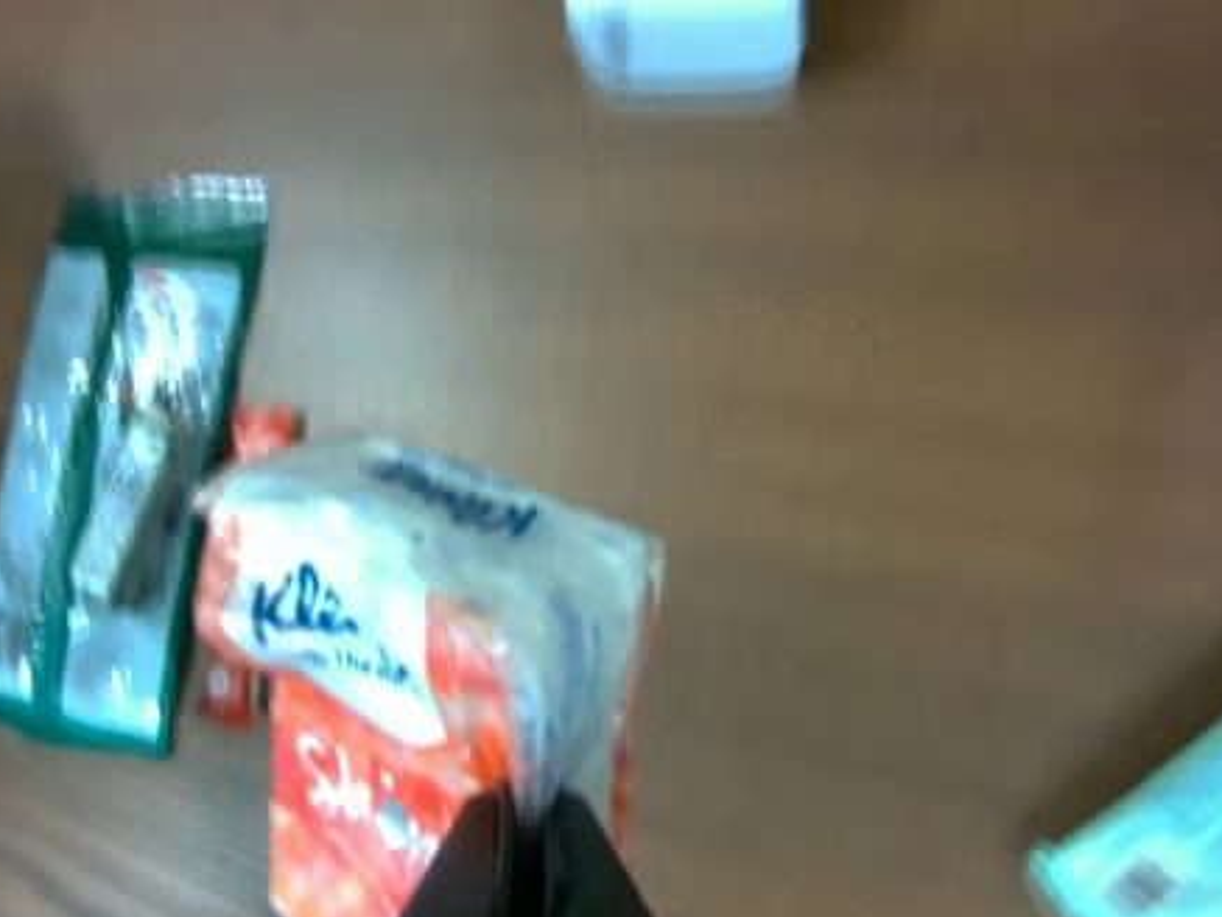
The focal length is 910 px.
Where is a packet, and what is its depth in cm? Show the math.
Pixel: (149, 289)
Edges: (59, 739), (163, 184)
Apparent size = √((163 − 59)² + (739 − 184)²) = 565 px
True size ≈ 29.7 cm
Distance = focal length × true size / apparent size = 910 × 29.7 / 565 = 47.8 cm
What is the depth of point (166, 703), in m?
0.451
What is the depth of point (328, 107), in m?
0.448
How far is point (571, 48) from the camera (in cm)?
40.3
